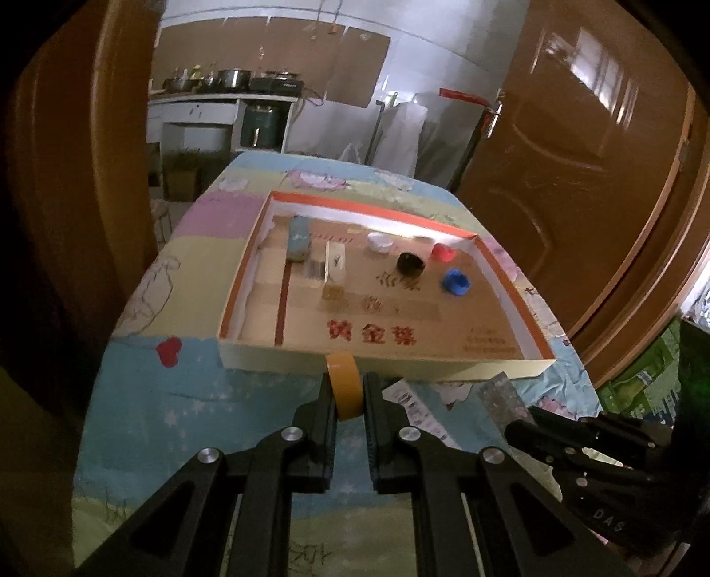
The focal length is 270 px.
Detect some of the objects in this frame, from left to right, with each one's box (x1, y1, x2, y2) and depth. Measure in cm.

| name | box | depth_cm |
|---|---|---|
| blue eraser | [287, 216, 311, 262] | 25.7 |
| white bottle cap | [367, 232, 393, 253] | 30.6 |
| white barcode packet | [383, 379, 462, 450] | 18.2 |
| black bottle cap | [397, 252, 425, 278] | 28.1 |
| red bottle cap | [430, 243, 456, 262] | 33.7 |
| blue eraser | [442, 269, 471, 296] | 28.9 |

